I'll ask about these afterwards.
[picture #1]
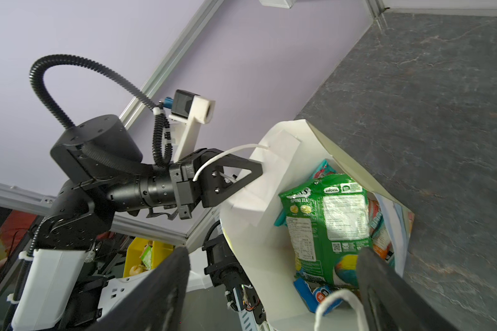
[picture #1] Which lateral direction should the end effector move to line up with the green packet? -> right
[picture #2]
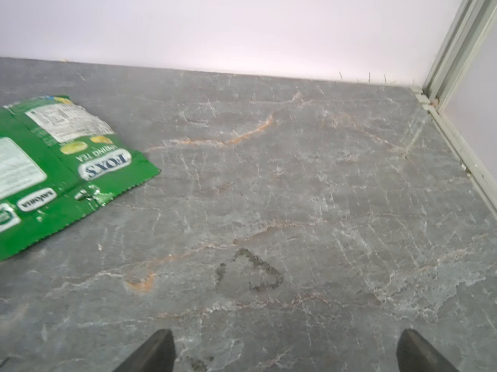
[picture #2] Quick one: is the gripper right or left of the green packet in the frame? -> right
